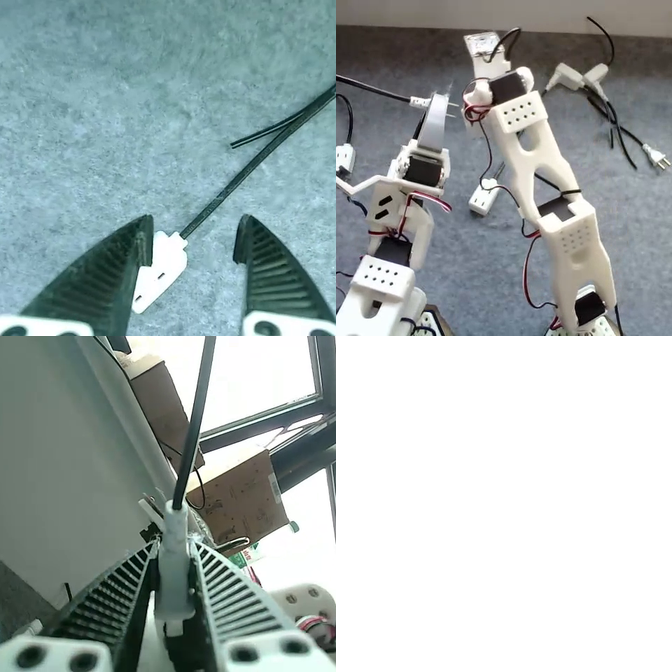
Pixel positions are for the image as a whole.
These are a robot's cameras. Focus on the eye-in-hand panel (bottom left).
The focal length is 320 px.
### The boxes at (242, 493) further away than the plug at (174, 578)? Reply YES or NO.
YES

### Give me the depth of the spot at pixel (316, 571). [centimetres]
roughly 117.0 centimetres

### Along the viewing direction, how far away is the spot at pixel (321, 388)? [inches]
roughly 29.9 inches

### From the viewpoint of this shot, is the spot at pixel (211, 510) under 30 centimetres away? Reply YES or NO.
NO

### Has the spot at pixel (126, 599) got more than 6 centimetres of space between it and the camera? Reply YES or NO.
YES

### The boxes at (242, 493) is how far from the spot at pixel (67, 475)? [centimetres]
roughly 31.1 centimetres

